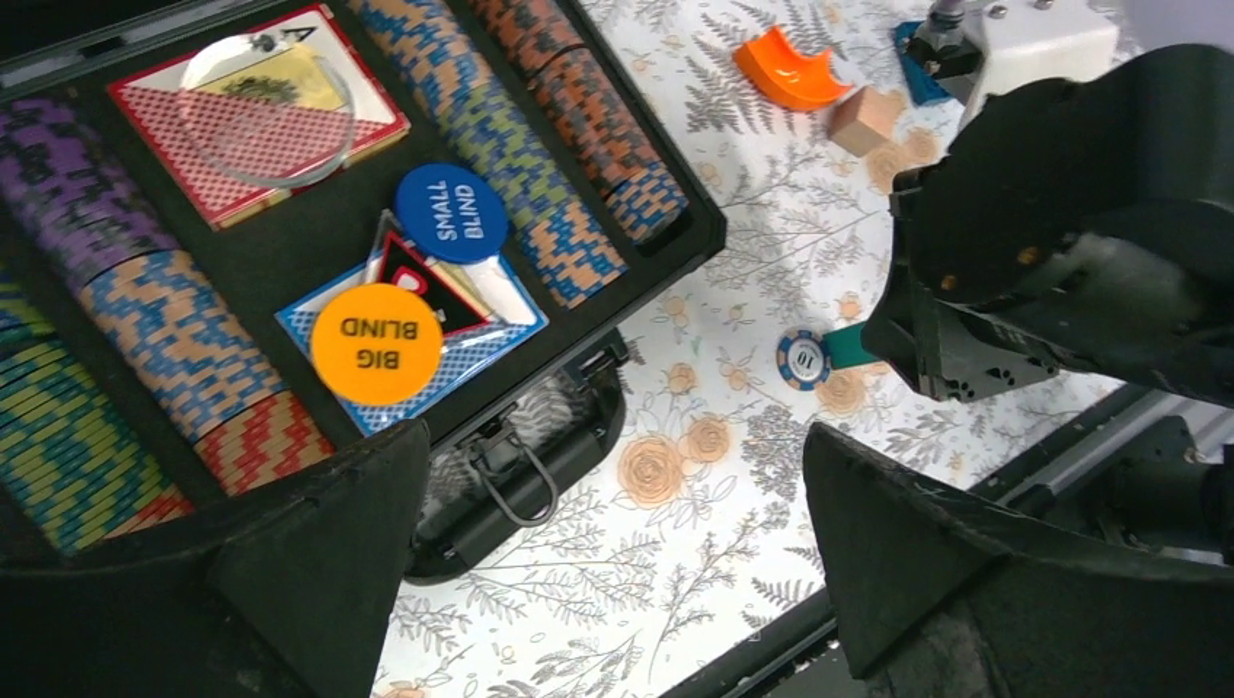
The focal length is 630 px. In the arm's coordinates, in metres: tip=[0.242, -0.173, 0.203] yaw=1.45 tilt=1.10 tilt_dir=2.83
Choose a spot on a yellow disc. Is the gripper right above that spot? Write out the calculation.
Yellow disc: pixel (374, 342)
Spot straight below the gripper: (496, 455)
Error right in the image ≈ -0.056 m
Error up in the image ≈ 0.041 m
Image right, in the arm's axes = (cos(yaw), sin(yaw)) = (cos(1.45), sin(1.45)) = (0.121, 0.993)
Image up, in the arm's axes = (-sin(yaw), cos(yaw)) = (-0.993, 0.121)
Move = error right × image right + error up × image up = -0.056 × (0.121, 0.993) + 0.041 × (-0.993, 0.121) = (-0.047, -0.051) m
Target = tip + move = (0.242, -0.173) + (-0.047, -0.051) = (0.195, -0.224) m
Distance to move = √((-0.047)² + (-0.051)²) = 0.069 m
Lined up (within 0.02 m)? 0.069 ≥ 0.02, so no
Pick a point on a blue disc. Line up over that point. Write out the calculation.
Blue disc: pixel (447, 207)
Spot straight below the gripper: (496, 455)
Error right in the image ≈ -0.032 m
Error up in the image ≈ 0.103 m
Image right, in the arm's axes = (cos(yaw), sin(yaw)) = (cos(1.45), sin(1.45)) = (0.121, 0.993)
Image up, in the arm's axes = (-sin(yaw), cos(yaw)) = (-0.993, 0.121)
Move = error right × image right + error up × image up = -0.032 × (0.121, 0.993) + 0.103 × (-0.993, 0.121) = (-0.106, -0.019) m
Target = tip + move = (0.242, -0.173) + (-0.106, -0.019) = (0.136, -0.192) m
Distance to move = √((-0.106)² + (-0.019)²) = 0.108 m
Lined up to begin with (within 0.02 m)? 0.108 ≥ 0.02, so no
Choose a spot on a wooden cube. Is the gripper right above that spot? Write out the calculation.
Wooden cube: pixel (863, 117)
Spot straight below the gripper: (496, 455)
Error right in the image ≈ 0.234 m
Error up in the image ≈ 0.228 m
Image right, in the arm's axes = (cos(yaw), sin(yaw)) = (cos(1.45), sin(1.45)) = (0.121, 0.993)
Image up, in the arm's axes = (-sin(yaw), cos(yaw)) = (-0.993, 0.121)
Move = error right × image right + error up × image up = 0.234 × (0.121, 0.993) + 0.228 × (-0.993, 0.121) = (-0.198, 0.260) m
Target = tip + move = (0.242, -0.173) + (-0.198, 0.260) = (0.044, 0.087) m
Distance to move = √((-0.198)² + 0.260²) = 0.327 m
Lined up (within 0.02 m)? 0.327 ≥ 0.02, so no
